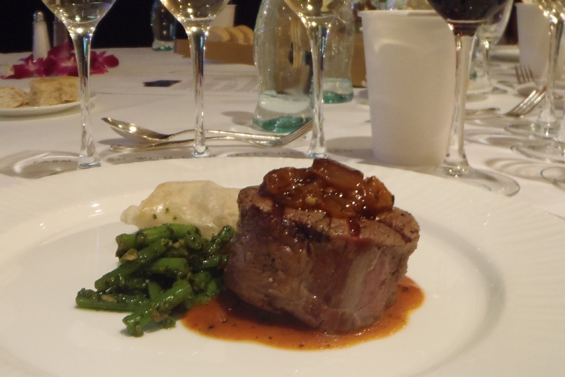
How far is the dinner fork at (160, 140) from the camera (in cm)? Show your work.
Opposite edges: (111, 128), (311, 131)
Actual size across the view ≈ 18.6 cm
Size in pixels = √((311 - 111)² + (131 - 128)²) = 200 px
Focal length ≈ 610 px
Distance = focal length · actual size / size in pixels = 610 · 18.6 / 200 = 56.7 cm
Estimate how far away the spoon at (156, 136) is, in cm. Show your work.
Opposite edges: (102, 119), (282, 136)
Actual size across the view ≈ 17.5 cm
Size in pixels = √((282 - 102)² + (136 - 119)²) = 181 px
Distance = focal length · actual size / size in pixels = 610 · 17.5 / 181 = 59.0 cm
